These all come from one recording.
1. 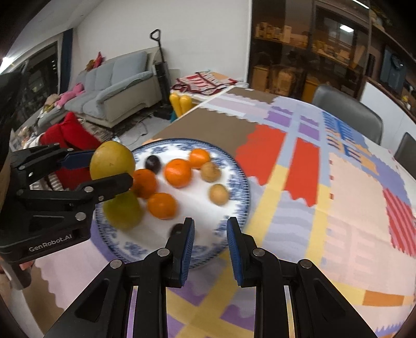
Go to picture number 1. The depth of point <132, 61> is 144 centimetres.
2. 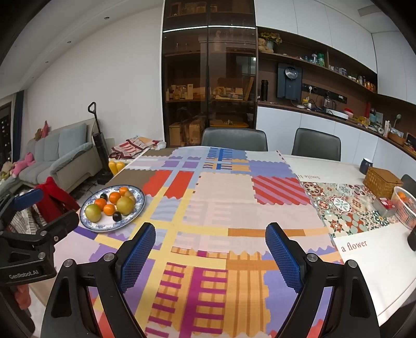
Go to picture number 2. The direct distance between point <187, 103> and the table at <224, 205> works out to 129 centimetres.
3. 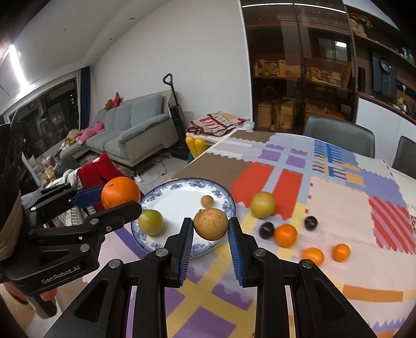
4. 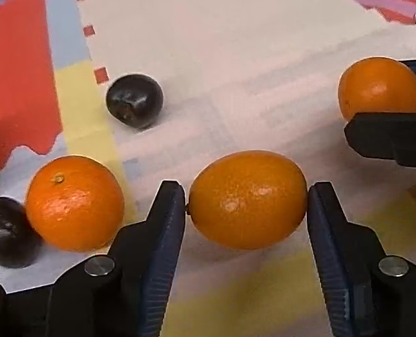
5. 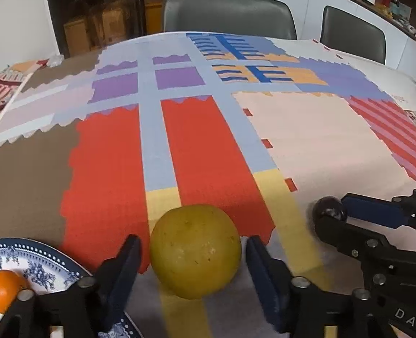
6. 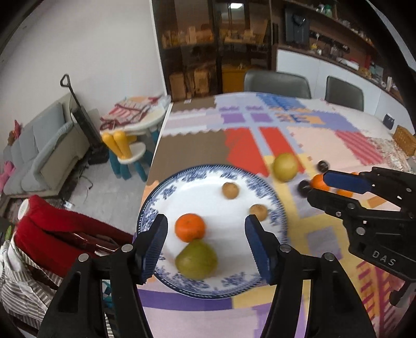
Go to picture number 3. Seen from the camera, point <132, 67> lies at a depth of 200 centimetres.
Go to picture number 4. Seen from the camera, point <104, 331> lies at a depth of 7 centimetres.
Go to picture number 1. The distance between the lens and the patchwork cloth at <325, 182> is 23 centimetres.
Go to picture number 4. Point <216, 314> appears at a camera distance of 15 centimetres.
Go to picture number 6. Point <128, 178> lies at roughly 133 centimetres from the camera.
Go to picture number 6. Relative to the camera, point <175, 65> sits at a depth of 101 centimetres.
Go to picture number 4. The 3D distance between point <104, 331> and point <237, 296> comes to 8 centimetres.
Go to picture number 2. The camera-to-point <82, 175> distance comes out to 158 centimetres.
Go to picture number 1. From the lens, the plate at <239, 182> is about 22 centimetres away.
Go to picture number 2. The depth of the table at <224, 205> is 43 centimetres.
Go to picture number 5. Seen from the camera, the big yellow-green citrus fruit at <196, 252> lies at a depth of 9 centimetres.
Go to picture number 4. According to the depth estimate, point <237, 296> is 15 centimetres from the camera.
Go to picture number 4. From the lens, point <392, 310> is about 7 centimetres away.
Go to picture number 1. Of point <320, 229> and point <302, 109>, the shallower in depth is point <320, 229>.
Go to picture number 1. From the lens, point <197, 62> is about 136 centimetres away.
